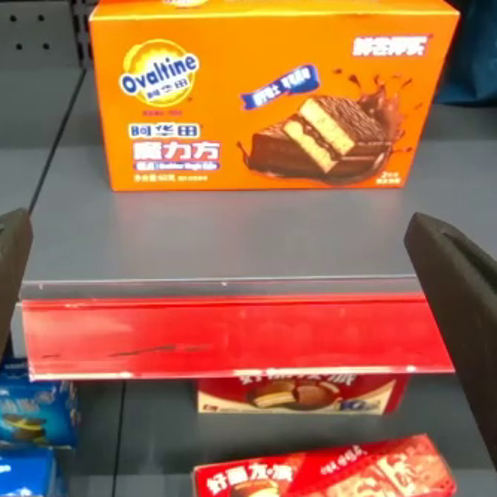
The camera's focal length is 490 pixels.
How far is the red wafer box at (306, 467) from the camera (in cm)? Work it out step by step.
Real span ≈ 24.9 cm
Edge pixels: (197, 467), (448, 467)
Apparent span = 448 - 197 = 251 px
Distance from the camera = focal length × real span / apparent span = 490 × 24.9 / 251 = 48.6 cm
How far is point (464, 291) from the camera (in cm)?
9.9
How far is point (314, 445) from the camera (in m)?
0.618
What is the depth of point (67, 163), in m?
0.330
